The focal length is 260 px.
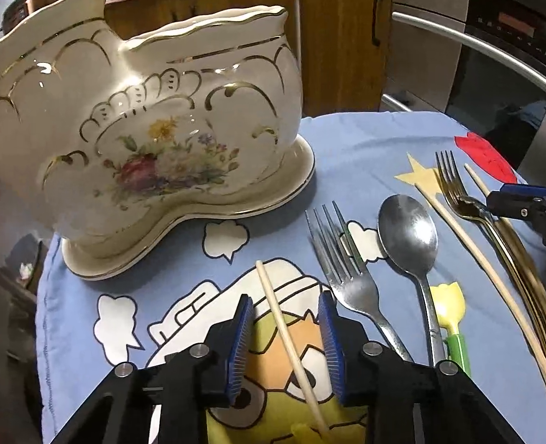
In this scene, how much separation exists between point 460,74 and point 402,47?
16.2 centimetres

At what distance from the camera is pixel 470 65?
298 millimetres

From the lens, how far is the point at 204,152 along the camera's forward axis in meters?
0.11

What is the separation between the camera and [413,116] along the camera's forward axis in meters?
0.24

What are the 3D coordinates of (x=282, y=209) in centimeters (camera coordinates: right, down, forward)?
(0.6, -0.8, 16.6)

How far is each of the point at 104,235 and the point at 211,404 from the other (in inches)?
3.95

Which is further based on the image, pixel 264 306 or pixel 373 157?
pixel 373 157

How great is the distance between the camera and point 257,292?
133 mm

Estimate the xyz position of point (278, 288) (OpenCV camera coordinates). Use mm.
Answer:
(3, 35, 134)

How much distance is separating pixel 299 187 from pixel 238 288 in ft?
0.22

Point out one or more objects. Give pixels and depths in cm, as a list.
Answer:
- chopstick (287, 334): 11.6 cm
- holder (141, 129): 9.3 cm
- blue cloth (353, 154): 19.1 cm

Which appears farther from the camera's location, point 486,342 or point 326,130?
point 326,130

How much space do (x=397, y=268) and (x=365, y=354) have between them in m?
0.08

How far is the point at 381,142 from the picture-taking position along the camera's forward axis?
0.647 feet

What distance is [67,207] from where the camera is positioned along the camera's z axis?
0.09 meters

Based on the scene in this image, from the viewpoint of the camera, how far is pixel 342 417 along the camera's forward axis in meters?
0.09

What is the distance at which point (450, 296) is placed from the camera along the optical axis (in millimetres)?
112

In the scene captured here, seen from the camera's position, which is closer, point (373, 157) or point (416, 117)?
point (373, 157)
